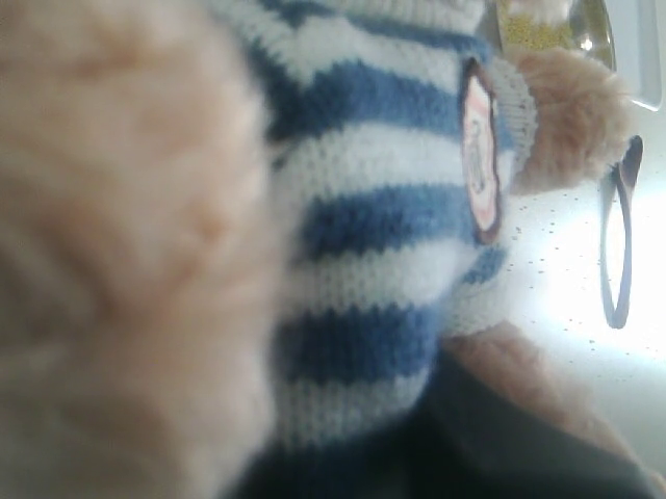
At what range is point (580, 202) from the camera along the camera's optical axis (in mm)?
444

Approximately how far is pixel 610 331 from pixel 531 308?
120 mm

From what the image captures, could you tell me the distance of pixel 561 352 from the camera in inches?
15.96

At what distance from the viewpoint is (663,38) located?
57.0 cm

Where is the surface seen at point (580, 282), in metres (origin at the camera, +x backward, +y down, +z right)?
(-0.432, 0.047, 0.208)

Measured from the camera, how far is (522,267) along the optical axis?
1.260 ft

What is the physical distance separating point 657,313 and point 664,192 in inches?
5.28

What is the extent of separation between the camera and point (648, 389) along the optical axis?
49.1 cm

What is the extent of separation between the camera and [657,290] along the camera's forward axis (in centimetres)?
52.3

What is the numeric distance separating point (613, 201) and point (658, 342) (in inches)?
6.11

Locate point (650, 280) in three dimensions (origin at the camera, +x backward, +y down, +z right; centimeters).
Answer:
(-51.5, 5.4, 31.8)

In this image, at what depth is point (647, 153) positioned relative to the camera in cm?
54.0

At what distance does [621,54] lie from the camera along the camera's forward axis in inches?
20.15

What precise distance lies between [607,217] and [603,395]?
156 millimetres

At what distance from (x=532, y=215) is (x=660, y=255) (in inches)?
9.25

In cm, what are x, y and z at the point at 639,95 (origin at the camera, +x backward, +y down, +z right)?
(-52.9, -13.4, 31.5)

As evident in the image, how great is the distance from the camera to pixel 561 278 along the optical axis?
0.414 meters
